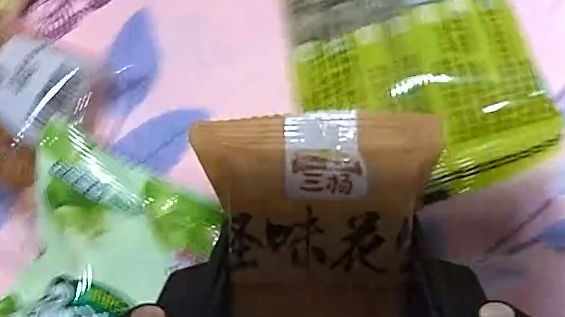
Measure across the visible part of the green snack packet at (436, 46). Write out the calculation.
Actual size ≈ 7.2 cm
Endpoints: (300, 105), (514, 13)
Size in the image = √((514 - 300)² + (105 - 13)²) = 233 px
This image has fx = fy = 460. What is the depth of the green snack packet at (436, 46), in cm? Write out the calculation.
Distance = focal length · actual size / size in the image = 460 · 7.2 / 233 = 14.2 cm
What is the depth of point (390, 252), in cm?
10.3
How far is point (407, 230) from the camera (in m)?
0.10
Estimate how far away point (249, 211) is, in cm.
10.3
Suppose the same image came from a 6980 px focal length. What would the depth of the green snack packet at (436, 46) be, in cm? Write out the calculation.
Distance = focal length · actual size / size in the image = 6980 · 7.2 / 233 = 215.7 cm
